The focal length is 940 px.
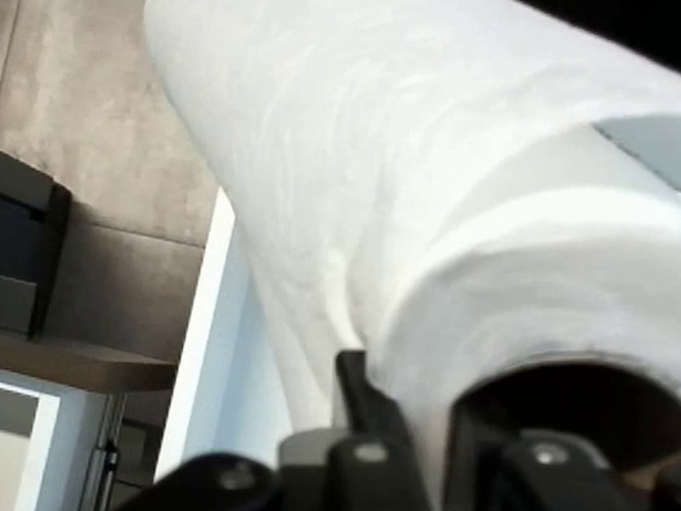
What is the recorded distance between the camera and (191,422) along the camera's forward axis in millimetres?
527

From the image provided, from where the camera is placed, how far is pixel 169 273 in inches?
53.65

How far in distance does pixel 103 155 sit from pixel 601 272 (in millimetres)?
1314

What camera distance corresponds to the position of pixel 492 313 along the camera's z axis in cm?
15.0

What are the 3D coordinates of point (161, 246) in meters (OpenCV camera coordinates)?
(-0.263, -0.014, 1.369)

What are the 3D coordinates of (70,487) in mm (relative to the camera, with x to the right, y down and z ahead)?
(-170, 145, 571)

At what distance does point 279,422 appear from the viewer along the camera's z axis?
59.5cm

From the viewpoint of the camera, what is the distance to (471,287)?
149mm

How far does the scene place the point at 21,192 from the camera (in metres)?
1.229

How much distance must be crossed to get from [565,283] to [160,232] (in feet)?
4.131

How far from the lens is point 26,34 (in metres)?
1.426

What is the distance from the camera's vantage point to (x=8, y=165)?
3.860 ft

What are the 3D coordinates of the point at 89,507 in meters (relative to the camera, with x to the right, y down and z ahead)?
(-0.165, 0.166, 0.598)

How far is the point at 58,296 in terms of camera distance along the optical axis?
1.372m

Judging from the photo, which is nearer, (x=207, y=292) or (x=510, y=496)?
(x=510, y=496)

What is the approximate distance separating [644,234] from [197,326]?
0.405m

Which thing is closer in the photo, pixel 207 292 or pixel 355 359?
pixel 355 359

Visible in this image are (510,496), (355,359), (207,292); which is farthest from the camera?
(207,292)

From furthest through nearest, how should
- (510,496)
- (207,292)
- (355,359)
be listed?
(207,292)
(355,359)
(510,496)

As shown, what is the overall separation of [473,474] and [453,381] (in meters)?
0.018

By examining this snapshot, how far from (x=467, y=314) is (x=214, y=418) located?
0.456 metres

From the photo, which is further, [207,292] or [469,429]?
[207,292]

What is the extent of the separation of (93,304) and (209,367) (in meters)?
0.874
